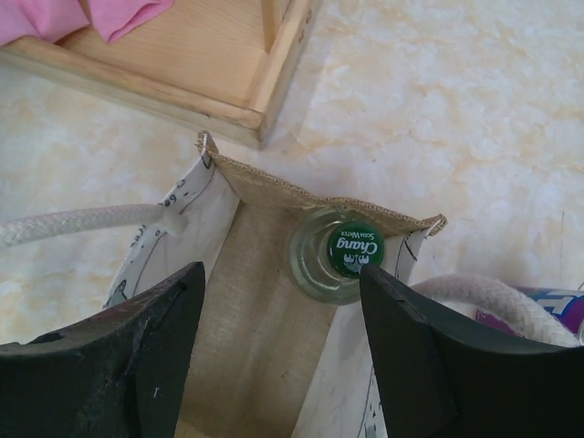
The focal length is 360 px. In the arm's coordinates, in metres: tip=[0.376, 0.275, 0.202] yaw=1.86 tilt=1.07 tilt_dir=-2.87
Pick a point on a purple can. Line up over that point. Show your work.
Purple can: at (564, 305)
Going straight down, the gripper lands at: (281, 282)
Offset right in the image ≈ 0.189 m
Offset up in the image ≈ -0.019 m
Image right, in the arm's axes = (cos(yaw), sin(yaw)) = (cos(1.86), sin(1.86)) = (-0.285, 0.958)
Image up, in the arm's axes = (-sin(yaw), cos(yaw)) = (-0.958, -0.285)
Move = offset right · image right + offset up · image up = 0.189 · (-0.285, 0.958) + (-0.019) · (-0.958, -0.285) = (-0.036, 0.186) m
Goal = tip + move = (0.376, 0.275) + (-0.036, 0.186) = (0.340, 0.461) m
Length of the move = √((-0.036)² + 0.186²) = 0.189 m
Lined up already (within 0.02 m)? 0.189 ≥ 0.02, so no
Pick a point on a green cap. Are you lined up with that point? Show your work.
Green cap: at (356, 244)
Going straight down, the gripper lands at: (281, 282)
Offset right in the image ≈ 0.034 m
Offset up in the image ≈ 0.012 m
Image right, in the arm's axes = (cos(yaw), sin(yaw)) = (cos(1.86), sin(1.86)) = (-0.285, 0.958)
Image up, in the arm's axes = (-sin(yaw), cos(yaw)) = (-0.958, -0.285)
Move = offset right · image right + offset up · image up = 0.034 · (-0.285, 0.958) + 0.012 · (-0.958, -0.285) = (-0.021, 0.029) m
Goal = tip + move = (0.376, 0.275) + (-0.021, 0.029) = (0.355, 0.304) m
Length of the move = √((-0.021)² + 0.029²) = 0.036 m
Lined up (within 0.02 m)? 0.036 ≥ 0.02, so no
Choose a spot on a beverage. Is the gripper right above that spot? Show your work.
Beverage: at (335, 241)
Going straight down, the gripper lands at: (281, 282)
Offset right in the image ≈ 0.024 m
Offset up in the image ≈ 0.014 m
Image right, in the arm's axes = (cos(yaw), sin(yaw)) = (cos(1.86), sin(1.86)) = (-0.285, 0.958)
Image up, in the arm's axes = (-sin(yaw), cos(yaw)) = (-0.958, -0.285)
Move = offset right · image right + offset up · image up = 0.024 · (-0.285, 0.958) + 0.014 · (-0.958, -0.285) = (-0.020, 0.019) m
Goal = tip + move = (0.376, 0.275) + (-0.020, 0.019) = (0.356, 0.294) m
Length of the move = √((-0.020)² + 0.019²) = 0.028 m
Lined up (within 0.02 m)? 0.028 ≥ 0.02, so no
